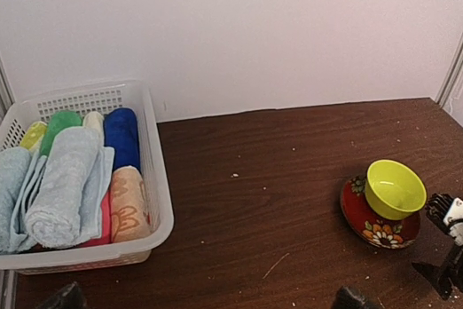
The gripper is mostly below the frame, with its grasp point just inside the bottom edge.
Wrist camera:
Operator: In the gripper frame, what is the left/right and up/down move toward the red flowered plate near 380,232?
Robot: It's 10.7 inches to the right and 7.7 inches down in the gripper's frame.
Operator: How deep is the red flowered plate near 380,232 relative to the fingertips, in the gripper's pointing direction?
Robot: About 10.2 inches.
